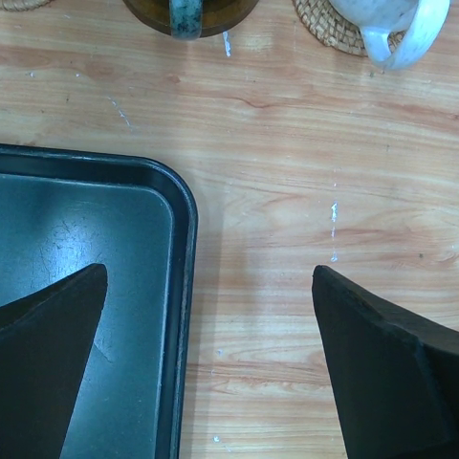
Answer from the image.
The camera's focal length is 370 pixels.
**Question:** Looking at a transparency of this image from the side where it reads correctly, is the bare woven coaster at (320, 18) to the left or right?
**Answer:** right

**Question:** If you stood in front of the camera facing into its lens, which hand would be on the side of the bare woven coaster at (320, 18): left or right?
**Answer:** left

